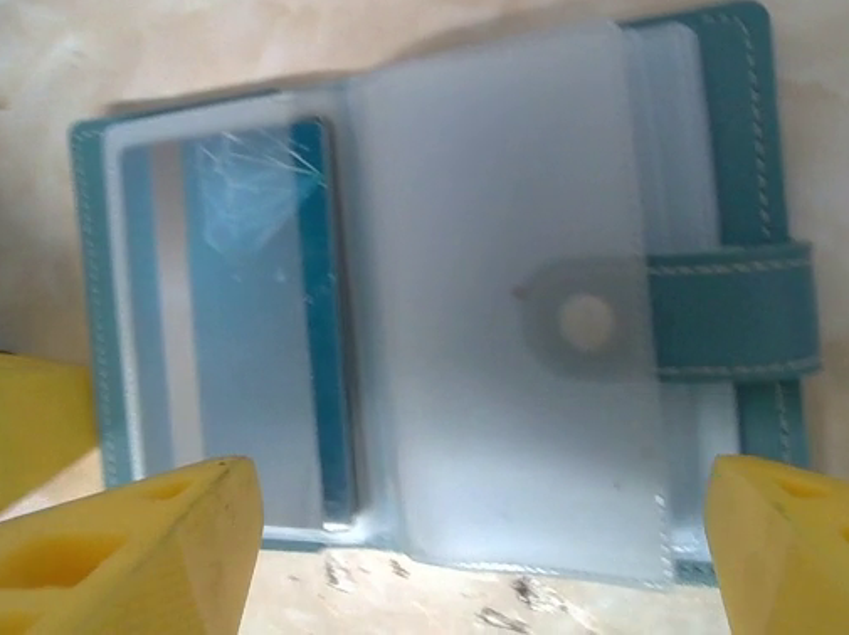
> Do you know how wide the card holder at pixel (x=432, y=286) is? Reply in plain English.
A grasp on the card holder at pixel (x=432, y=286) requires a jaw opening of about 96 millimetres.
